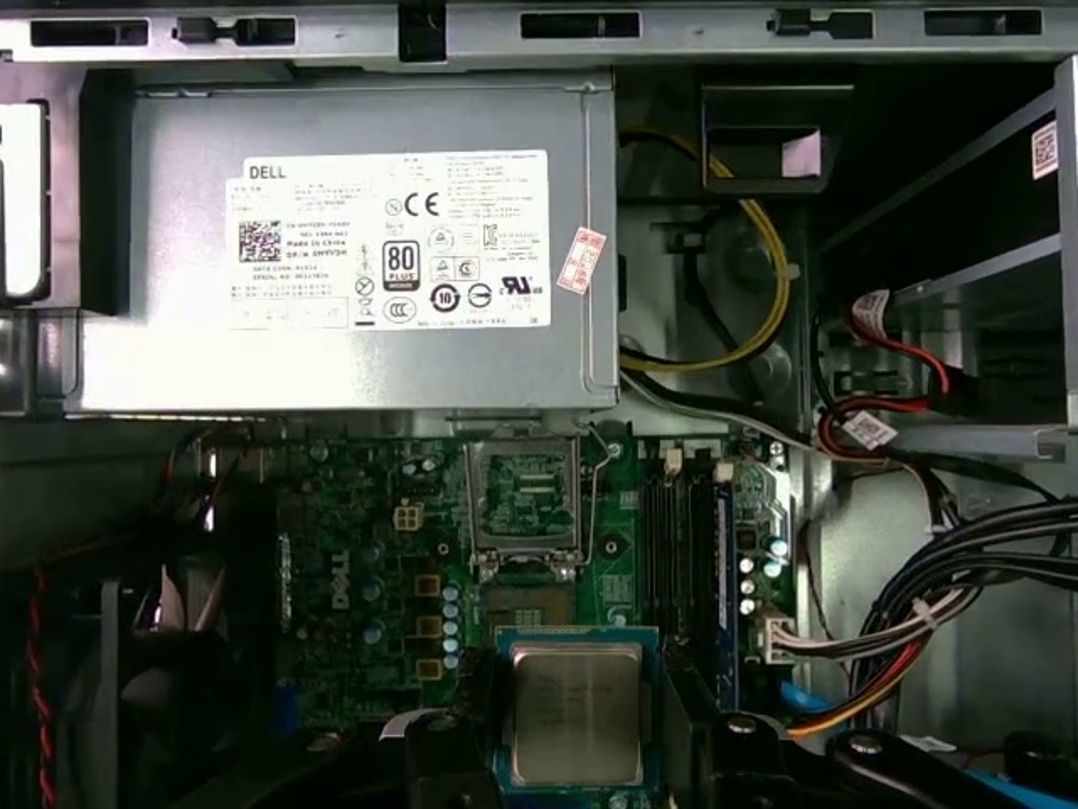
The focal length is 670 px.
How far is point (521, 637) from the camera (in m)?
0.15
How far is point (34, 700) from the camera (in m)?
0.15
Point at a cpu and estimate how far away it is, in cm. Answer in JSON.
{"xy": [576, 708], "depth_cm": 14.9}
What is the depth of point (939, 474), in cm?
26.9
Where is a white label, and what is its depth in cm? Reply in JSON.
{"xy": [337, 255], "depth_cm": 15.9}
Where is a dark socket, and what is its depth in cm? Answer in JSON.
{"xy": [524, 498], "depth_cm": 29.7}
